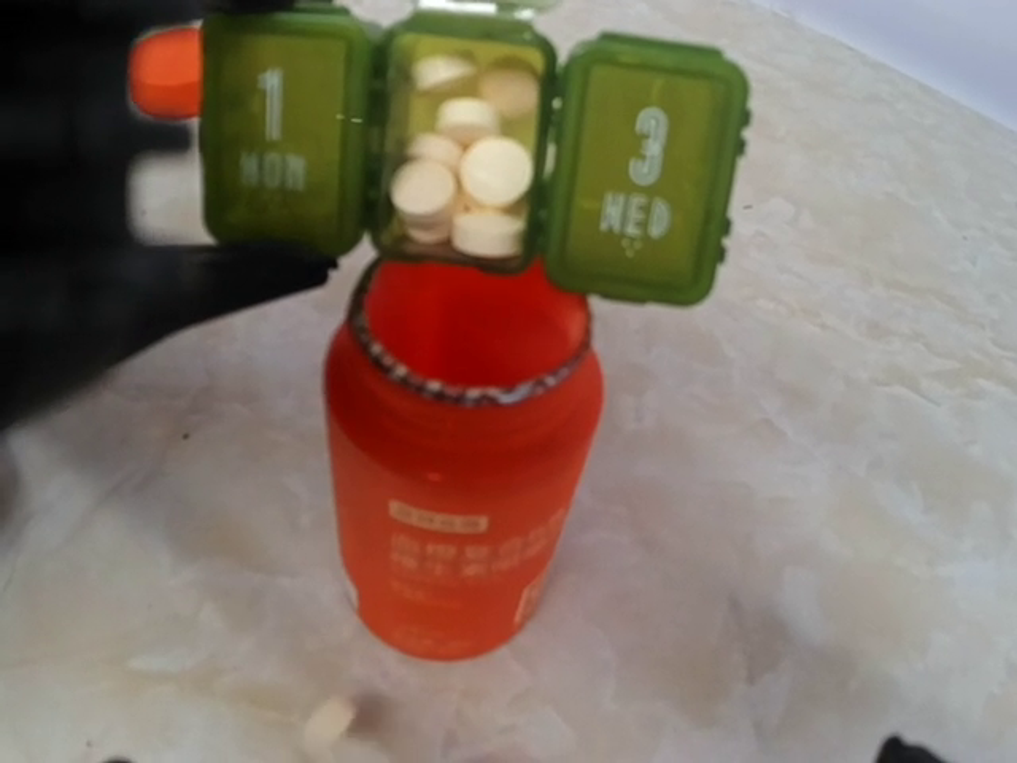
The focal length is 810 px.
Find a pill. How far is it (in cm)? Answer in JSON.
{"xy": [496, 170], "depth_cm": 12.8}
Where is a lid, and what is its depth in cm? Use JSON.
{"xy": [655, 112], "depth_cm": 11.9}
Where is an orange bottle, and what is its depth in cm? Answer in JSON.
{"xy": [464, 385], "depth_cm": 13.6}
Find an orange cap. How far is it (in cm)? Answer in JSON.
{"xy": [167, 56], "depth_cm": 33.3}
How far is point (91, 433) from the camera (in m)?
0.231
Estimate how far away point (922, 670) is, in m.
0.211
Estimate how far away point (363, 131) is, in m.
0.126
